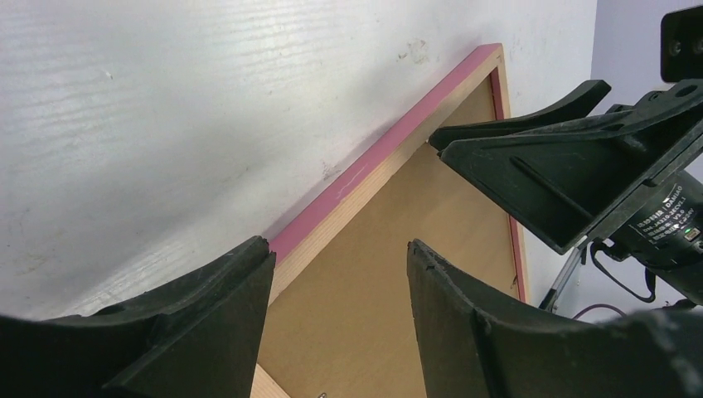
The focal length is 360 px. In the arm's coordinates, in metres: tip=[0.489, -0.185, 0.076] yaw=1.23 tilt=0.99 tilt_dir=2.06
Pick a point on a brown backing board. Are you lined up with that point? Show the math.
Brown backing board: pixel (337, 350)
Spot straight below the gripper: (254, 216)
Gap right in the image ~ 0.054 m
Gap up in the image ~ -0.105 m
Image right, in the arm's axes = (cos(yaw), sin(yaw)) = (cos(1.23), sin(1.23)) = (0.334, 0.942)
Image up, in the arm's axes = (-sin(yaw), cos(yaw)) = (-0.942, 0.334)
Move = gap right * image right + gap up * image up = 0.054 * (0.334, 0.942) + (-0.105) * (-0.942, 0.334) = (0.117, 0.016) m
New position = tip + move = (0.489, -0.185) + (0.117, 0.016) = (0.606, -0.169) m
Distance to move = sqrt(0.117**2 + 0.016**2) = 0.118 m
Lined up (within 0.02 m)? 0.118 >= 0.02, so no
